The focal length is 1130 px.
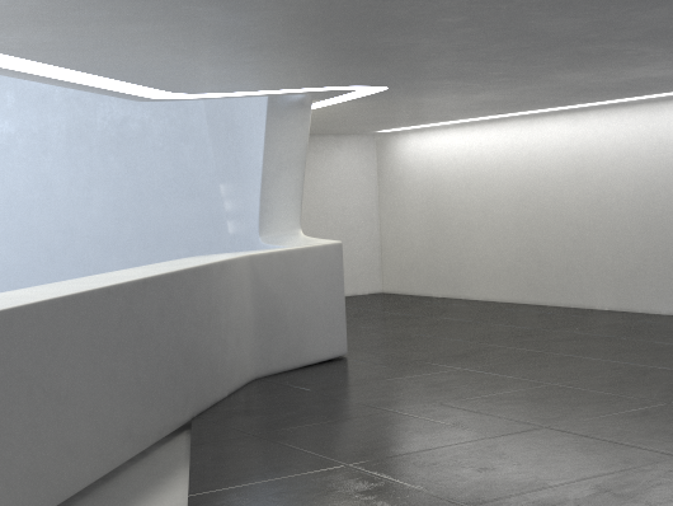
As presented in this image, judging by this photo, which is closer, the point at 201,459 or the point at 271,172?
the point at 201,459

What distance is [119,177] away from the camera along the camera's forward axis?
22.0 metres

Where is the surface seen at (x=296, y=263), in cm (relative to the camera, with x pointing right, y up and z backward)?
(-57, -15, -1588)

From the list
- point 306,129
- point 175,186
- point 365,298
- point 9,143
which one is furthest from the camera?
point 365,298

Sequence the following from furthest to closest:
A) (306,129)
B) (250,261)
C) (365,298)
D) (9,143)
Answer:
(365,298), (9,143), (306,129), (250,261)

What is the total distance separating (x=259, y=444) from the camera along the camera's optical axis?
11.1 m

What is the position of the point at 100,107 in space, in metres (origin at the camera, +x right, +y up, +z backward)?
(-4.66, 2.87, -22.10)

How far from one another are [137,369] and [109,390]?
719mm

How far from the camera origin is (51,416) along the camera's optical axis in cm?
915

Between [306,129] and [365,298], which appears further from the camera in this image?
[365,298]

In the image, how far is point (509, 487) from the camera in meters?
9.10

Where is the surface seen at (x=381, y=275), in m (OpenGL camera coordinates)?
(1.10, -0.54, -27.47)

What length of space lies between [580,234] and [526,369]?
24.7ft

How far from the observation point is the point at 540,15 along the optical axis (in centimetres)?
1014

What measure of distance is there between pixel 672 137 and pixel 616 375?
7176 mm

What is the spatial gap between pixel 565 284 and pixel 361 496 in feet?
46.0

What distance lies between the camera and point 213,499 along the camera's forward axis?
9.15m

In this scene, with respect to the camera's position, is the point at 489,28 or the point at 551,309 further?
the point at 551,309

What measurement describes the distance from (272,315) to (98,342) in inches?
216

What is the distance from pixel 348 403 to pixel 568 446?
10.8 feet

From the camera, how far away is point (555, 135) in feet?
73.0

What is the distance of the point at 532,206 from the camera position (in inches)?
903

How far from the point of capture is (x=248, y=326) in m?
14.9
